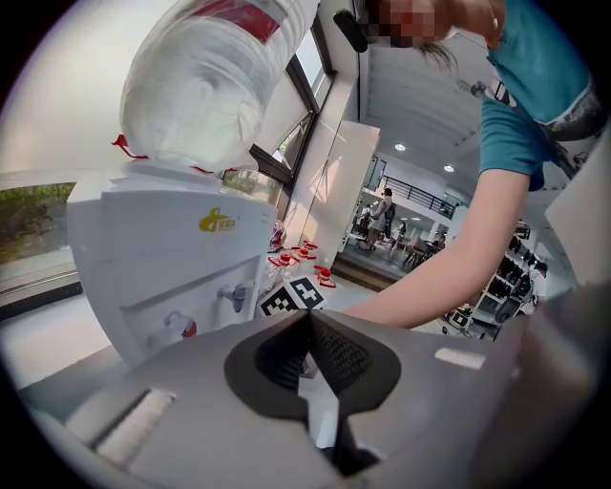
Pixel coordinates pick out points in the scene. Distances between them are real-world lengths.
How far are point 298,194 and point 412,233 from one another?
22.718 ft

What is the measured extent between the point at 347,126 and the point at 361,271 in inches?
76.63

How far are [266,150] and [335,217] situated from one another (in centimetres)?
93.7

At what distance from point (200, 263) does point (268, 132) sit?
1.338 m

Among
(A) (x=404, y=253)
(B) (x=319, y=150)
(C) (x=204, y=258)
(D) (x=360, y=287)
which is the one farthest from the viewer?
(A) (x=404, y=253)

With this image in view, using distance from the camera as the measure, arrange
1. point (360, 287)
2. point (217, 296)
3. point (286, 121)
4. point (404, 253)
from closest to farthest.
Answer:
point (217, 296) → point (286, 121) → point (360, 287) → point (404, 253)

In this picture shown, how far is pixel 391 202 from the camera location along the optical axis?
3.061 metres

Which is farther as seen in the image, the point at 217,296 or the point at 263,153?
the point at 263,153

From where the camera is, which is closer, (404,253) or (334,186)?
(334,186)

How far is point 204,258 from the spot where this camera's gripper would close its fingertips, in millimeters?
147

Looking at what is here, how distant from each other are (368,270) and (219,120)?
7.681 ft

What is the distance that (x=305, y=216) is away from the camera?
1.463 meters

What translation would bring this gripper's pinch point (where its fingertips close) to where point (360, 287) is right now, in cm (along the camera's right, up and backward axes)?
(74.9, -57.7, -183.9)

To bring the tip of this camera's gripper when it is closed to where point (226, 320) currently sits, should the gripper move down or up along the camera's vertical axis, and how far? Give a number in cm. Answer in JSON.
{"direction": "down", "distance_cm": 12.4}

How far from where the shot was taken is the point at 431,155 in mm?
2152

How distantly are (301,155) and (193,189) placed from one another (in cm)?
150.0

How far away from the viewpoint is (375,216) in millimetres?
3208

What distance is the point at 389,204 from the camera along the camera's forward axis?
9.961 ft

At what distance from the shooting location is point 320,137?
1.296 meters

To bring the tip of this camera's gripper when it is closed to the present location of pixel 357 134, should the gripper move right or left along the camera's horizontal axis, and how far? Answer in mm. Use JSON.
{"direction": "right", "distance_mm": 485}

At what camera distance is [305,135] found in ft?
4.245

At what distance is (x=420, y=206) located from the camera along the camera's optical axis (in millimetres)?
5989

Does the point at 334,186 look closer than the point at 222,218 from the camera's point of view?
No

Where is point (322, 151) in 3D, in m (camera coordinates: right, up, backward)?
(0.149, 0.932, -1.317)

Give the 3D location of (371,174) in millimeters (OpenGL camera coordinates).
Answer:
(863, 925, -1738)

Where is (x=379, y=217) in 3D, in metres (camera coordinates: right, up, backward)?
(1.690, 0.607, -3.159)

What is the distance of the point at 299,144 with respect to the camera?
4.355 ft
